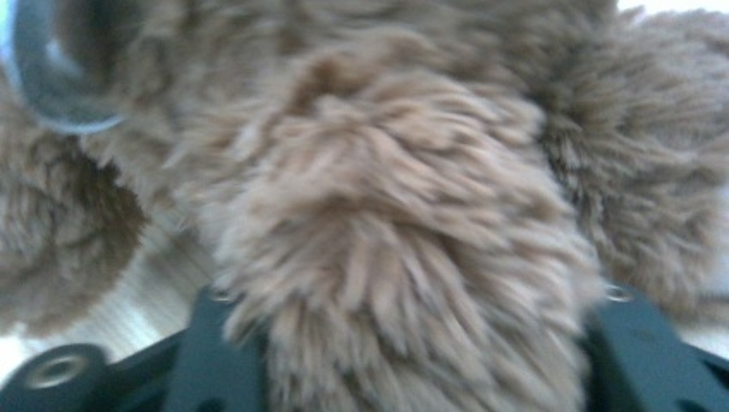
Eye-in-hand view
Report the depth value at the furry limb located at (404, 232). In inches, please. ~2.6 inches
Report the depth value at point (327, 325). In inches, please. ~2.5 inches
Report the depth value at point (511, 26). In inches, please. ~3.0 inches
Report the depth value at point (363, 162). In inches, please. ~2.8 inches
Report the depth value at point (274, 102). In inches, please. ~3.1 inches
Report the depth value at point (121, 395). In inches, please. ~2.4 inches
